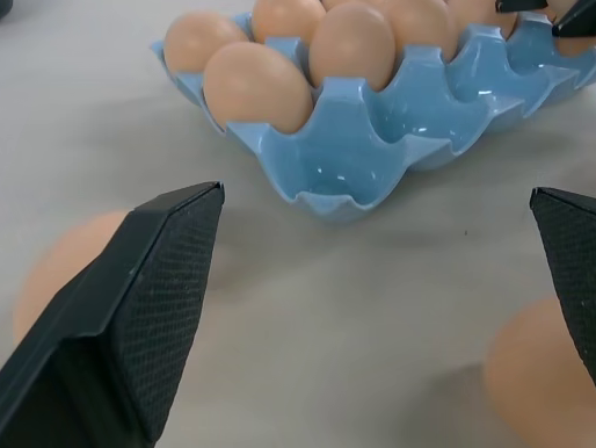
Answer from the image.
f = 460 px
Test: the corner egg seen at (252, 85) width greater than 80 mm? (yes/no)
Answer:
No.
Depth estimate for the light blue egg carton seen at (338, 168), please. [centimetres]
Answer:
17.7 cm.
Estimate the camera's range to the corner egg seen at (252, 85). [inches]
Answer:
6.7 in.
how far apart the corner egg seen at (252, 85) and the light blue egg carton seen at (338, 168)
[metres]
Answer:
0.045 m.
